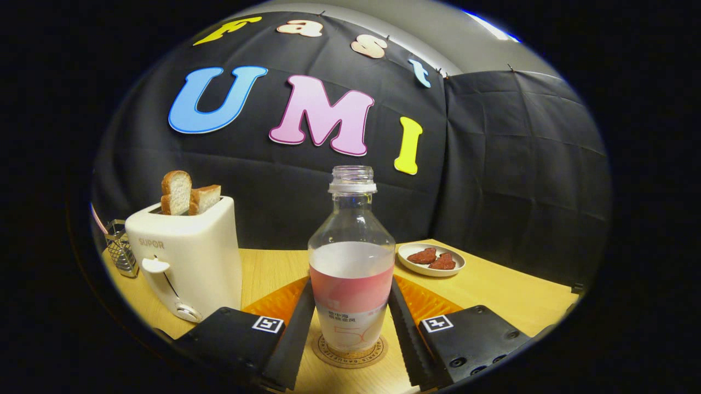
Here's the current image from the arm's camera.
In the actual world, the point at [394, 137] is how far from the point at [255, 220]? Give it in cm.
62.2 cm
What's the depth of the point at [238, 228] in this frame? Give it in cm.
40.8 cm
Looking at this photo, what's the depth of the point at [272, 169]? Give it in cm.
44.2 cm
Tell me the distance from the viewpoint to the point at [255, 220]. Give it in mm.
436 mm
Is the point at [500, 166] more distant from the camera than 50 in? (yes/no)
no
